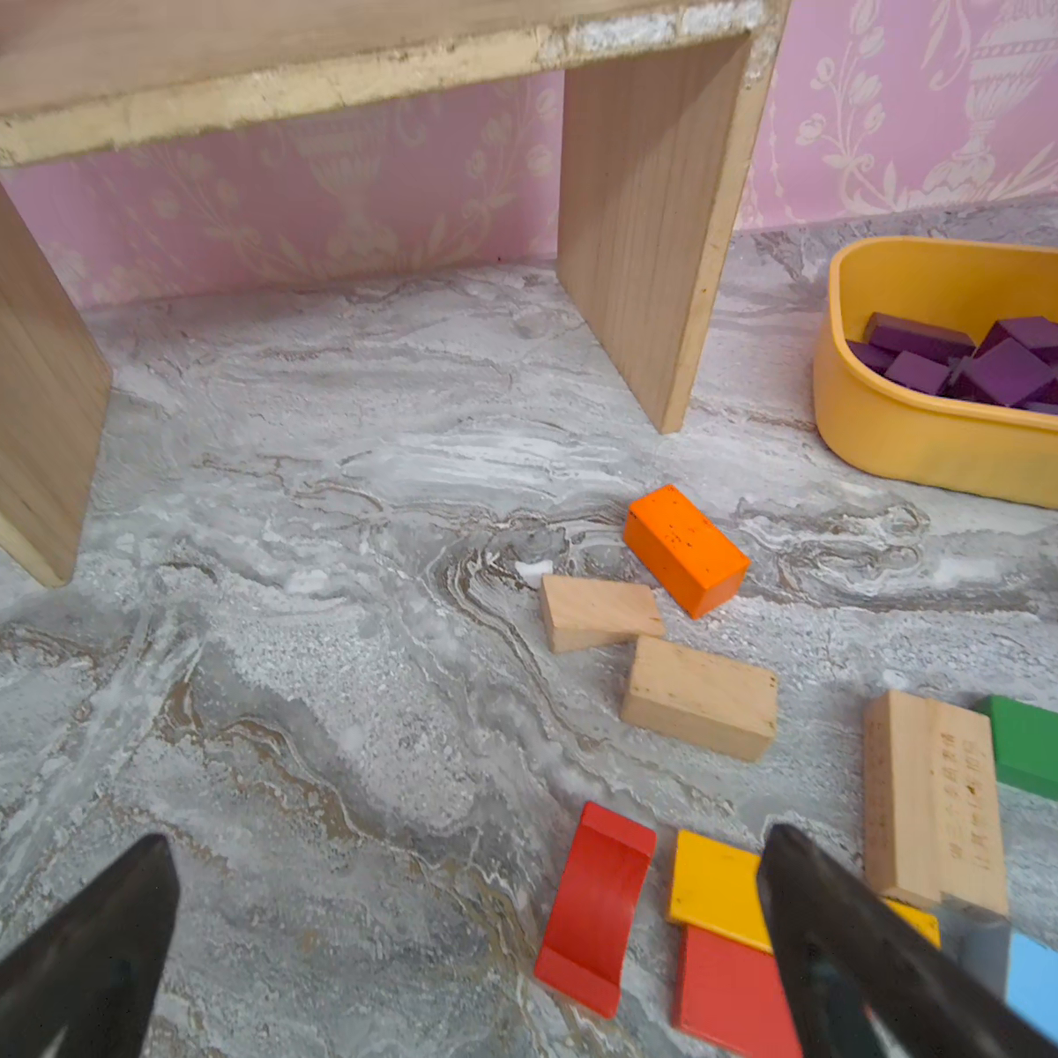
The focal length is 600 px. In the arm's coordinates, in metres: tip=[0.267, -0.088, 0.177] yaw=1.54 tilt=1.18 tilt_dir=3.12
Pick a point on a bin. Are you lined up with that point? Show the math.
Bin: pixel (1006, 457)
Going straight down, the gripper lands at: (489, 976)
Offset right in the picture ≈ 0.274 m
Offset up in the picture ≈ 0.199 m
Picture right, in the arm's axes = (cos(yaw), sin(yaw)) = (cos(1.54), sin(1.54)) = (0.031, 1.000)
Picture up, in the arm's axes = (-sin(yaw), cos(yaw)) = (-1.000, 0.031)
Move = offset right × picture right + offset up × picture up = 0.274 × (0.031, 1.000) + 0.199 × (-1.000, 0.031) = (-0.191, 0.280) m
Target = tip + move = (0.267, -0.088) + (-0.191, 0.280) = (0.076, 0.192) m
Length of the move = √((-0.191)² + 0.280²) = 0.339 m
Lined up (within 0.02 m)? 0.339 ≥ 0.02, so no
